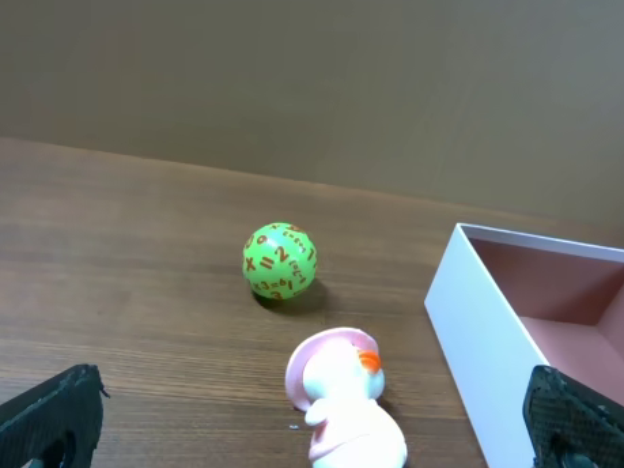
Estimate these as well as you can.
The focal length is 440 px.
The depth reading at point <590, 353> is 407 millimetres.
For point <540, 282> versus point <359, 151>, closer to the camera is point <540, 282>.
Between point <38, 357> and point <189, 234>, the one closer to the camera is point <38, 357>.
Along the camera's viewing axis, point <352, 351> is 284 millimetres out.
